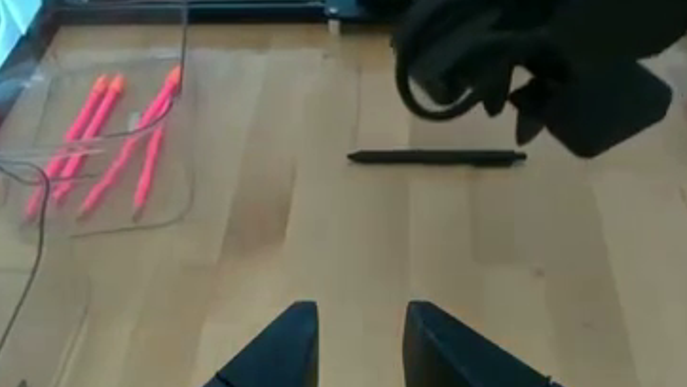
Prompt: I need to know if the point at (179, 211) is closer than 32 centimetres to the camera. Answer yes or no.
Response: no

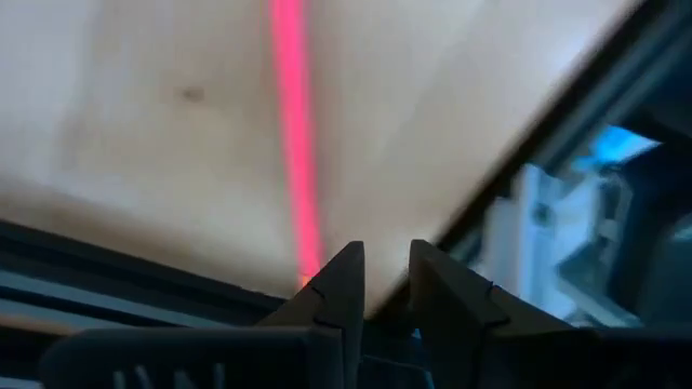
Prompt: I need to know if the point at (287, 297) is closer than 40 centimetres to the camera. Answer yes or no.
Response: yes

